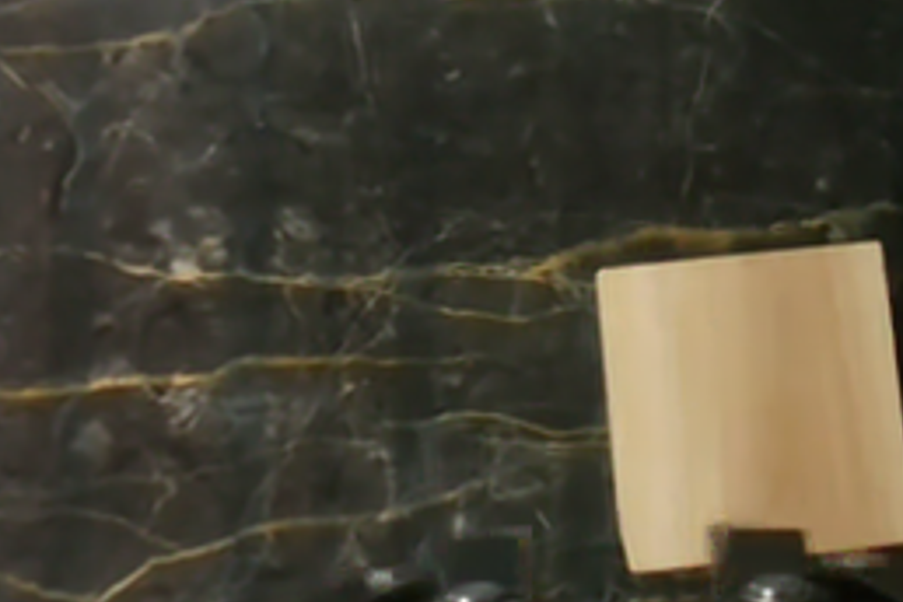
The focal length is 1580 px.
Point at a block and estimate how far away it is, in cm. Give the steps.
Location: (750, 404)
Endpoints: (606, 422), (902, 391)
Apparent span = sqrt((902 - 606)**2 + (422 - 391)**2) = 298 px
Actual span ~ 6.1 cm
Depth = focal length * actual span / apparent span = 1580 * 6.1 / 298 = 32.3 cm
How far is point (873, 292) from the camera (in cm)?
32.5
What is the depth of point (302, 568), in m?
0.367
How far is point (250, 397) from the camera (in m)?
0.371
